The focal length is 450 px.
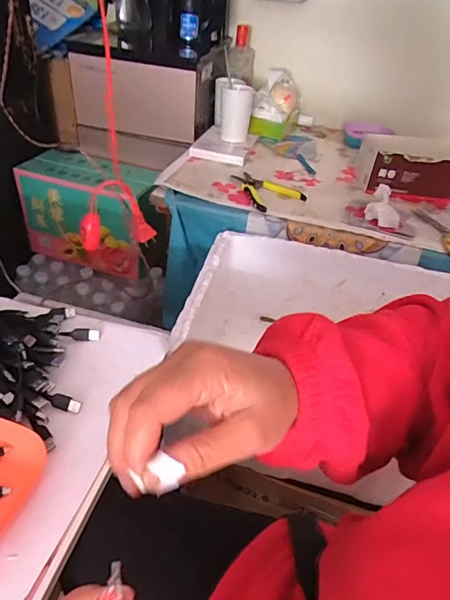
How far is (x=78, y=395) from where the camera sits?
0.508 metres

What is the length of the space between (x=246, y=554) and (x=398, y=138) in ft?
2.907

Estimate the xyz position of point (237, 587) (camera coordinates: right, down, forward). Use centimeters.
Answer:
(1.1, 25.2, 39.7)

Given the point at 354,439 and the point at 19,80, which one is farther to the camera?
the point at 19,80

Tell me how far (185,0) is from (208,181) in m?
0.438

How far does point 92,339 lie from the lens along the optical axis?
581 mm

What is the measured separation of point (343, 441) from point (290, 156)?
90.7 centimetres

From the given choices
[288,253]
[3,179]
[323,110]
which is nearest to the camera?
[288,253]

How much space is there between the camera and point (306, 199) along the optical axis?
897 millimetres

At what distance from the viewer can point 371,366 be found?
32.2cm

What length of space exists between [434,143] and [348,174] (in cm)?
18.7

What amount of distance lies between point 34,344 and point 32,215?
69.3 cm

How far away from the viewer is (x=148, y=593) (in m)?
0.463

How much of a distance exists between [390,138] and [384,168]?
0.098 metres

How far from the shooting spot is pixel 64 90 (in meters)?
1.098

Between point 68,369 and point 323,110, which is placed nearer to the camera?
point 68,369

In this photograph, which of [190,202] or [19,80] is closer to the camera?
[190,202]

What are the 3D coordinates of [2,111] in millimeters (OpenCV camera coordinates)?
(-484, -410, 971)

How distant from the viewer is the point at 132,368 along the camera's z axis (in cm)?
54.3

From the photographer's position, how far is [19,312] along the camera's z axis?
23.63 inches

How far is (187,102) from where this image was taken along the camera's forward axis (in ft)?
3.465

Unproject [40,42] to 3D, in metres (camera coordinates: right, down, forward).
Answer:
(-0.438, -0.613, 1.060)

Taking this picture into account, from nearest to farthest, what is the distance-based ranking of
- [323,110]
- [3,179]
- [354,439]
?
1. [354,439]
2. [3,179]
3. [323,110]
